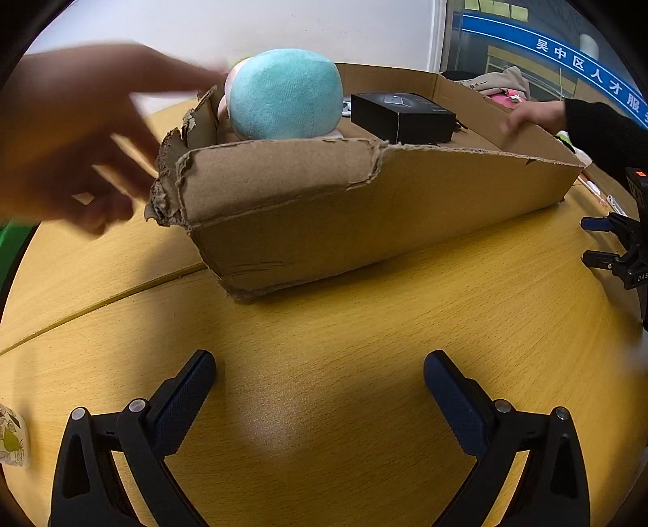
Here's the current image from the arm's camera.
distance from camera to point column 507, row 369 = 4.0 inches
point column 525, row 222 distance from viewpoint = 7.0 inches
distance between point column 525, row 222 and point column 436, row 92 = 14.2 inches
measured depth of point column 452, row 403 = 2.9 inches
camera depth of point column 216, row 288 = 5.3 inches
point column 436, row 92 depth estimate = 13.8 inches
point column 372, row 356 depth from viewpoint = 4.4 inches
camera range to point column 150, row 301 = 5.1 inches
